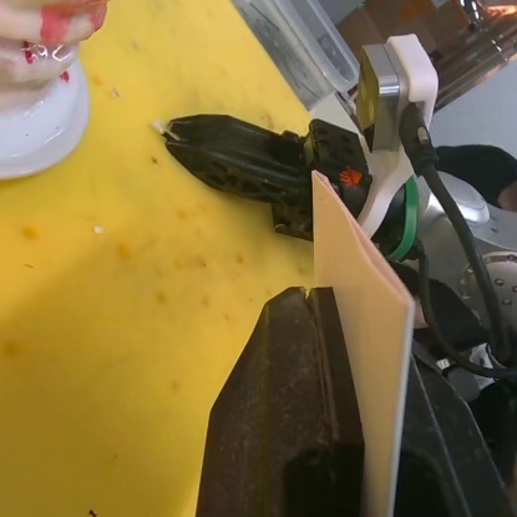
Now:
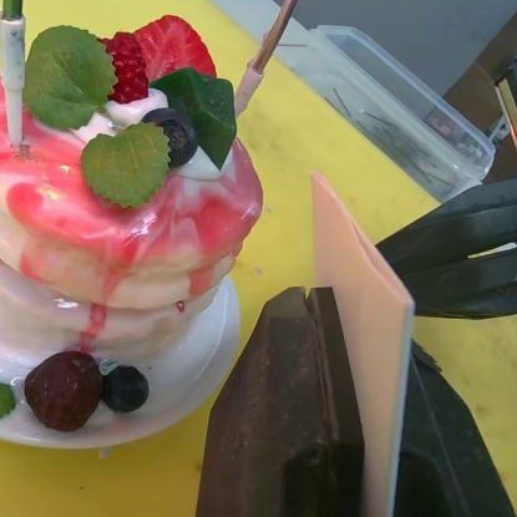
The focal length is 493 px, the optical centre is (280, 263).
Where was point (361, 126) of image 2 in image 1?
[244, 13]
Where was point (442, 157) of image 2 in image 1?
[313, 66]
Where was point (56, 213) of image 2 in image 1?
out of view
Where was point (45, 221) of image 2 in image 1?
out of view
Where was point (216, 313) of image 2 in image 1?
[65, 100]
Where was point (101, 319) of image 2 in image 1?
out of view
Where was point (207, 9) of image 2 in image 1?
out of view
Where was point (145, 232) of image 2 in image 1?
out of view
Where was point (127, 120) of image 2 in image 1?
out of view
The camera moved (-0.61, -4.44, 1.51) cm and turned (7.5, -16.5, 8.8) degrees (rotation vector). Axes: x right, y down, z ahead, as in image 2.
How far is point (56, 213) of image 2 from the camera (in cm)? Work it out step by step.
Match in image 1: out of view, so can't triangulate
Depth: about 11.0 cm
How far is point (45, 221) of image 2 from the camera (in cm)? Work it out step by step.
Match in image 1: out of view, so can't triangulate
Depth: about 11.0 cm
